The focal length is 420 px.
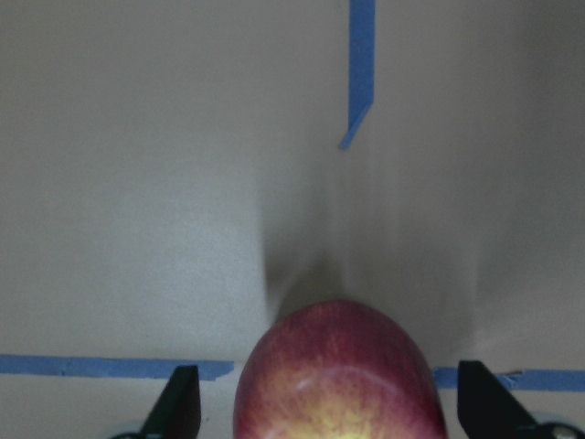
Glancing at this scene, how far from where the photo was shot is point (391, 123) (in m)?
0.168

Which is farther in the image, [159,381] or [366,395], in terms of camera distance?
[159,381]

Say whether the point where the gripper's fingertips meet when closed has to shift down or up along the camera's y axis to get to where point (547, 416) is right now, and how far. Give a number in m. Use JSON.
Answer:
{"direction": "down", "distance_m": 0.026}

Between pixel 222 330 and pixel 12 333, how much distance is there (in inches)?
4.02

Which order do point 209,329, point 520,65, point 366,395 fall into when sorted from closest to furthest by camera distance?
point 366,395, point 520,65, point 209,329

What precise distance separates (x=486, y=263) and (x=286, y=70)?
0.370ft

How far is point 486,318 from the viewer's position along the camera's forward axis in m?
0.176

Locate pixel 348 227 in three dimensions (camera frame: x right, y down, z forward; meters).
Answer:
(0.021, 0.004, 0.176)

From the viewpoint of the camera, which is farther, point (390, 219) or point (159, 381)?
point (159, 381)

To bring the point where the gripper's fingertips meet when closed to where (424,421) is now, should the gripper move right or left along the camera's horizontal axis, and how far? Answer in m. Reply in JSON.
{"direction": "right", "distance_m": 0.027}

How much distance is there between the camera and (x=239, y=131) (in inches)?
6.85

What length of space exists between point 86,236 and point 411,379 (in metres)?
0.147

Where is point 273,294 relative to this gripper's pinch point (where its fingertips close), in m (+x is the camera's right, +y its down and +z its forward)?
(-0.021, -0.026, 0.024)

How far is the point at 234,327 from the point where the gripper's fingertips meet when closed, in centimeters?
4.9

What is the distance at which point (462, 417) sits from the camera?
5.69 inches

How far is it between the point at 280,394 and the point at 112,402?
113mm

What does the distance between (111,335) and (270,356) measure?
9.2cm

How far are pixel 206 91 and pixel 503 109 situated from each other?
11.8 cm

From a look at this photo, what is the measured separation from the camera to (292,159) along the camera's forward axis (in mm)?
174

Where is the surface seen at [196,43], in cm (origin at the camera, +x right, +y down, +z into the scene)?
(-4.1, -7.0, 17.0)

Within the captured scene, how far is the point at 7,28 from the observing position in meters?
0.177

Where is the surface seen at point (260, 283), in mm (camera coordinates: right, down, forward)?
(-16, 29, 183)

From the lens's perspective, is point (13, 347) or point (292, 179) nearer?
point (292, 179)

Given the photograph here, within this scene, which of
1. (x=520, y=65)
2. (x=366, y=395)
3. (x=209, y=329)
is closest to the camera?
(x=366, y=395)

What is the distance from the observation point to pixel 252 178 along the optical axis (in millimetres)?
177

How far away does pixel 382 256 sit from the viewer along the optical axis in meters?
0.176

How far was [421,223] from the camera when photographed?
173mm
